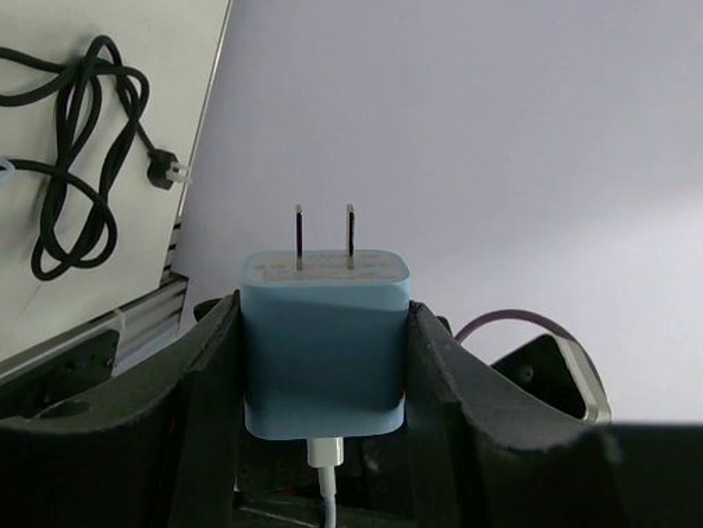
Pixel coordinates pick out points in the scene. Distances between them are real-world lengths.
[INFO] distance from the point at column 212, row 486 to the point at column 524, row 403: 61 mm
[INFO] distance from the point at column 78, row 24 to the point at column 453, row 484: 426 mm
[INFO] distance from the point at column 6, row 126 to the point at column 567, row 231: 613 mm
[INFO] nearest to cam (the point at column 567, row 231|the point at column 524, row 403): the point at column 524, row 403
[INFO] sensor-to-point at column 6, row 126 distance: 349 mm
[INFO] estimated depth of the point at column 184, row 35: 545 mm
[INFO] distance from camera to the point at column 453, row 484: 78 mm
[INFO] the point at column 78, row 24 distance to camera: 386 mm
